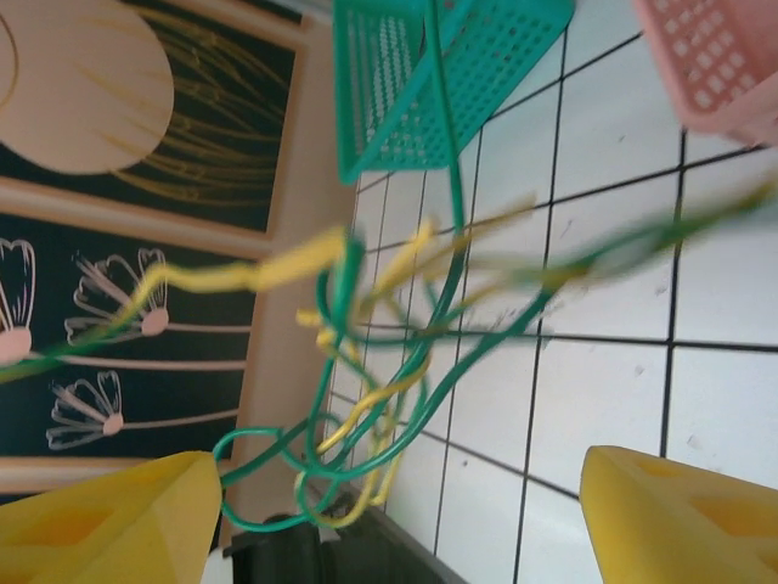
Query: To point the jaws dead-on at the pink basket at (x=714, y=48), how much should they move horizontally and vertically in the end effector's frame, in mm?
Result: The in-plane displacement from the gripper axis to the pink basket at (x=714, y=48) amounts to 152 mm to the right and 77 mm up.
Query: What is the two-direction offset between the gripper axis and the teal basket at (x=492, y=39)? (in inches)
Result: The sideways and vertical offset from the gripper's axis to the teal basket at (x=492, y=39) is 2.9 in to the right and 3.4 in up.
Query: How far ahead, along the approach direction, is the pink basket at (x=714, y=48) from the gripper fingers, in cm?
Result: About 18.8 cm along the axis.
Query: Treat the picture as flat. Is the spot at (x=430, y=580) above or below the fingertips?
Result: In the picture, the spot at (x=430, y=580) is below the fingertips.
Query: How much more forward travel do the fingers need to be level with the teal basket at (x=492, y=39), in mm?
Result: 338 mm from the fingertips.
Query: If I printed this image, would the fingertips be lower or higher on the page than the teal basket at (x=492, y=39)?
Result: The fingertips are lower in the image.
